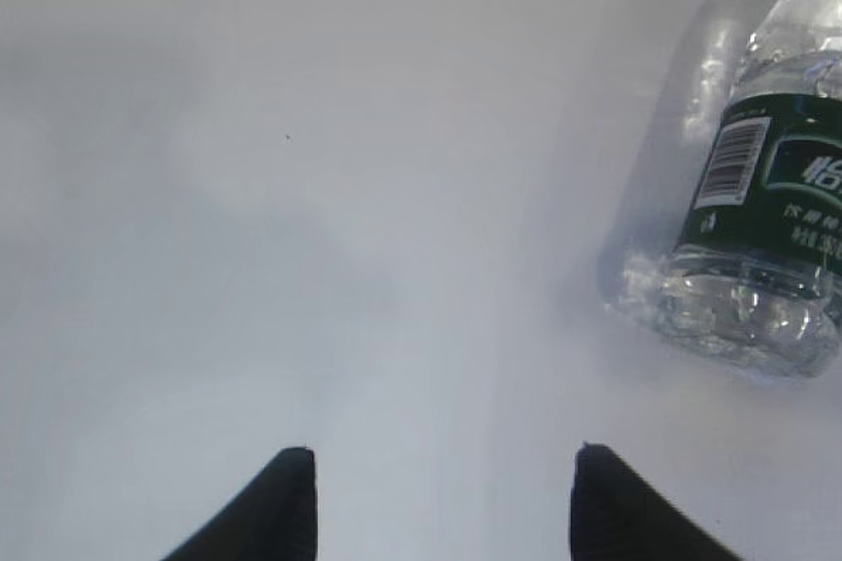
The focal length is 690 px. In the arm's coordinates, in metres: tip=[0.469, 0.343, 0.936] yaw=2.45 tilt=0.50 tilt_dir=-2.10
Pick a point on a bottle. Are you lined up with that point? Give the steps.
Bottle: at (762, 211)
Going straight down, the gripper lands at: (472, 444)
Gap right in the image ≈ 0.094 m
Gap up in the image ≈ 0.078 m
Image right, in the arm's axes = (cos(yaw), sin(yaw)) = (cos(2.45), sin(2.45)) = (-0.770, 0.638)
Image up, in the arm's axes = (-sin(yaw), cos(yaw)) = (-0.638, -0.770)
Move = gap right × image right + gap up × image up = 0.094 × (-0.770, 0.638) + 0.078 × (-0.638, -0.770) = (-0.122, 0.000) m
New position = tip + move = (0.469, 0.343) + (-0.122, 0.000) = (0.347, 0.343) m
Length of the move = √((-0.122)² + 0.000²) = 0.122 m
Lined up (within 0.02 m)? 0.122 ≥ 0.02, so no
